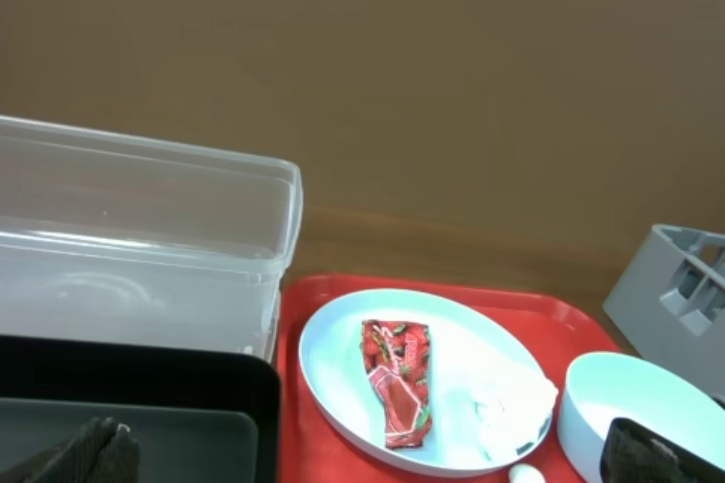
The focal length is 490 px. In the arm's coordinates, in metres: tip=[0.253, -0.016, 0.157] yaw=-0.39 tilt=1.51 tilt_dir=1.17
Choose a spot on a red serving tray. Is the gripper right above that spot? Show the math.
Red serving tray: pixel (333, 480)
Going straight down, the gripper lands: below the picture
Error right in the picture ~ 0.013 m
Error up in the picture ~ 0.116 m
Picture right, in the arm's axes = (cos(yaw), sin(yaw)) = (cos(-0.39), sin(-0.39)) = (0.925, -0.380)
Picture up, in the arm's axes = (-sin(yaw), cos(yaw)) = (0.380, 0.925)
Move = error right * picture right + error up * picture up = 0.013 * (0.925, -0.380) + 0.116 * (0.380, 0.925) = (0.056, 0.102) m
New position = tip + move = (0.253, -0.016) + (0.056, 0.102) = (0.309, 0.086) m
Length of the move = sqrt(0.056**2 + 0.102**2) = 0.116 m
Lined up (within 0.02 m)? 0.116 >= 0.02, so no
